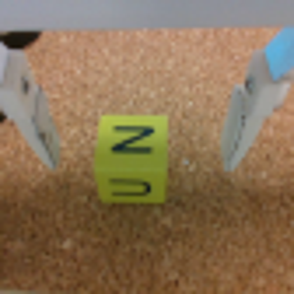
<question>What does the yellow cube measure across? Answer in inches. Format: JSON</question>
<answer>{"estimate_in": 1.3}</answer>
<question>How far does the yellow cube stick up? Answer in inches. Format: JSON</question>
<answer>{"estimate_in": 1.3}</answer>
